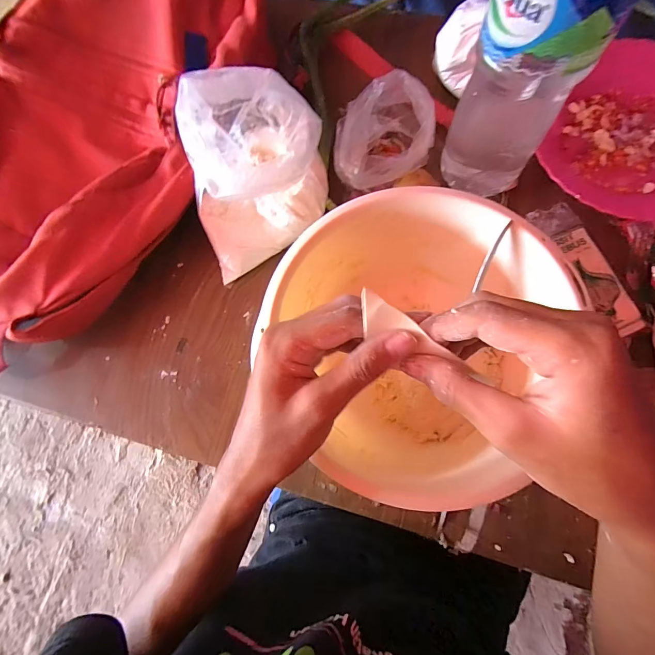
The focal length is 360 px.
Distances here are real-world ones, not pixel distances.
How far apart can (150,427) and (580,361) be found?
1.234ft

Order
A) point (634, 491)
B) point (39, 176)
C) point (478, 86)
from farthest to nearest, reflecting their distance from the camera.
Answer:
1. point (39, 176)
2. point (478, 86)
3. point (634, 491)

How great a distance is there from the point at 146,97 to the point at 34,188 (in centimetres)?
17.0

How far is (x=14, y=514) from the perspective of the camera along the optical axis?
1099 millimetres

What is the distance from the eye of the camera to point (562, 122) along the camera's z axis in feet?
1.348

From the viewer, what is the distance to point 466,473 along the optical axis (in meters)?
0.264

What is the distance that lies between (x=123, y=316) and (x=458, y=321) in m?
0.371

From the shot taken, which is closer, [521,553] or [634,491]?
[634,491]

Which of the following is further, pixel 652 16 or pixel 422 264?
pixel 652 16

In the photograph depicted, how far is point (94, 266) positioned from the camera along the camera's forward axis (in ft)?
1.129

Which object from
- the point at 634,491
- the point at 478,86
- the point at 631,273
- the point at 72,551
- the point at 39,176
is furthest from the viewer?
the point at 72,551

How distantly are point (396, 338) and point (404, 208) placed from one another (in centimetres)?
17.3

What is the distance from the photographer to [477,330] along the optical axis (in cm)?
16.6

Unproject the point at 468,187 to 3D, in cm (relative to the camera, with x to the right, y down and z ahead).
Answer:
(15.8, -15.7, 40.3)

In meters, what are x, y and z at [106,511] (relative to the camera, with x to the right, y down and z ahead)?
(-0.662, 0.549, 1.077)

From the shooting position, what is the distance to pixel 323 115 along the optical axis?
42.7 centimetres

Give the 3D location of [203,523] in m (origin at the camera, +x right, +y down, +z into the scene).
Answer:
(-0.077, 0.122, 0.224)

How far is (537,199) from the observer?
0.385 meters

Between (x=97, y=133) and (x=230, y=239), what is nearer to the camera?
(x=230, y=239)

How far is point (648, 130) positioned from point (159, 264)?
0.564m

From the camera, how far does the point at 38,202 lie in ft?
1.372

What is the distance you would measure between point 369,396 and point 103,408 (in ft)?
0.918

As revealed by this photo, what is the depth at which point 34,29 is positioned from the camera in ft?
1.362
